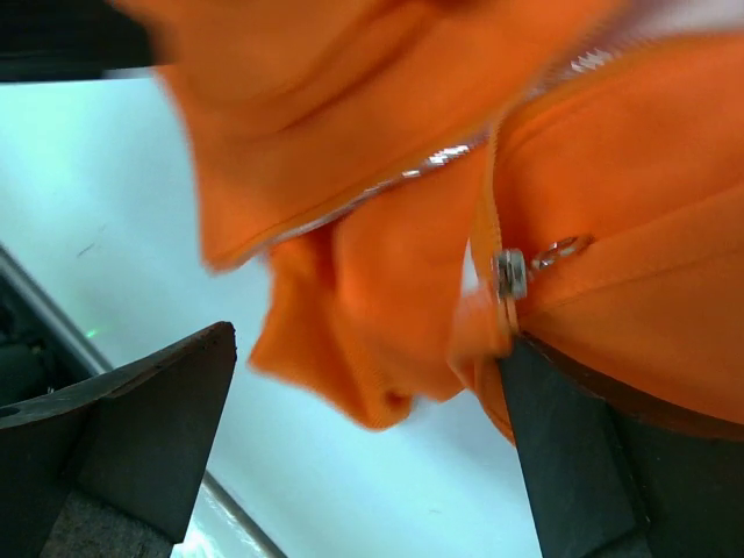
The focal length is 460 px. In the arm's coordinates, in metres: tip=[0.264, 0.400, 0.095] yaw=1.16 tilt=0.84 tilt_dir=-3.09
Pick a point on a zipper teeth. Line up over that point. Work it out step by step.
Zipper teeth: pixel (450, 154)
Spot straight below the gripper: (409, 311)
Error right in the image ≈ 0.013 m
Error up in the image ≈ 0.060 m
Image right, in the arm's axes = (cos(yaw), sin(yaw)) = (cos(1.16), sin(1.16)) = (0.399, 0.917)
Image up, in the arm's axes = (-sin(yaw), cos(yaw)) = (-0.917, 0.399)
Move = error right × image right + error up × image up = 0.013 × (0.399, 0.917) + 0.060 × (-0.917, 0.399) = (-0.050, 0.036) m
New position = tip + move = (0.264, 0.400) + (-0.050, 0.036) = (0.214, 0.436) m
Length of the move = √((-0.050)² + 0.036²) = 0.062 m
Lined up before the move (within 0.02 m)? 0.062 ≥ 0.02, so no
